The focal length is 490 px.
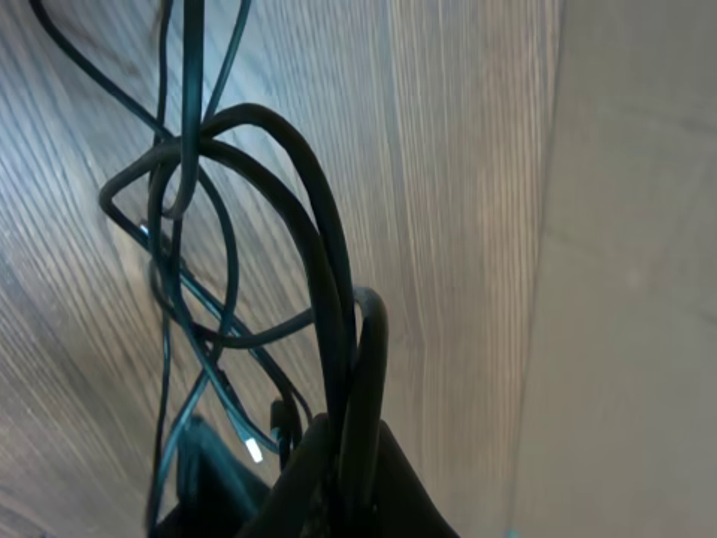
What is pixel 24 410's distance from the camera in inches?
13.92

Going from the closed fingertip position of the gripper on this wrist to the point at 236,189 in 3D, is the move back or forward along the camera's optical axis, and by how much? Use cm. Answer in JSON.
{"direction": "forward", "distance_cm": 24.9}

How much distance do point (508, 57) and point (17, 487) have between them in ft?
1.728

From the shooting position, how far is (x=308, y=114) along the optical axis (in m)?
0.342

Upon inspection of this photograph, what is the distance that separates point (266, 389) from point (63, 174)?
0.252 m

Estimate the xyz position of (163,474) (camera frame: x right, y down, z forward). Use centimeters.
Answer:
(-18.0, 18.9, 44.4)

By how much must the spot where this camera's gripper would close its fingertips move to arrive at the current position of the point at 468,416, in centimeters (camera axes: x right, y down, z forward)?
(14.6, 16.1, 54.7)

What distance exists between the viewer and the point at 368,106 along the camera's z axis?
36.0 cm

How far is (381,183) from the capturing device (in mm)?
399

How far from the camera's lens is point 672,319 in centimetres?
42.0

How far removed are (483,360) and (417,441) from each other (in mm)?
134

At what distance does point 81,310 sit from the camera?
0.336 meters

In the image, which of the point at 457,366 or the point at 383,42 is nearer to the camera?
the point at 383,42

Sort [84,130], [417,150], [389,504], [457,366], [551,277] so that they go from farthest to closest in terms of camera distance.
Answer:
[457,366] → [551,277] → [417,150] → [84,130] → [389,504]

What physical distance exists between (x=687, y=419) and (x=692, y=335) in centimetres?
9.4

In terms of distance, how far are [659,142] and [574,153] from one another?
0.271 feet

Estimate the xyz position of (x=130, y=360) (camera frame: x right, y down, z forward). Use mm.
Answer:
(-176, 71, 373)

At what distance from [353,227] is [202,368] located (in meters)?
0.171

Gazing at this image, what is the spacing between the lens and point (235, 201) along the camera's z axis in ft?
1.144

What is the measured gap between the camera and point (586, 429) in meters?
0.585

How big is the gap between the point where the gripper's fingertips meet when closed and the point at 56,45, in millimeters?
277

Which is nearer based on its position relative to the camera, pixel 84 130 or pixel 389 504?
pixel 389 504

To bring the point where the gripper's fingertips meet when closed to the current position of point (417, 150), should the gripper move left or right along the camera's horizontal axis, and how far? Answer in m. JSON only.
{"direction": "right", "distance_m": 0.050}

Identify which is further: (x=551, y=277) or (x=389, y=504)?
(x=551, y=277)

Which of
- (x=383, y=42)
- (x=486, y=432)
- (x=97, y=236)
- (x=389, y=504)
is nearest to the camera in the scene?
(x=389, y=504)

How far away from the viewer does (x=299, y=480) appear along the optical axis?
0.218ft

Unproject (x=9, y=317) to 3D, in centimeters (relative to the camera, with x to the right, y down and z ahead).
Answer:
(-23.0, 3.2, 31.6)
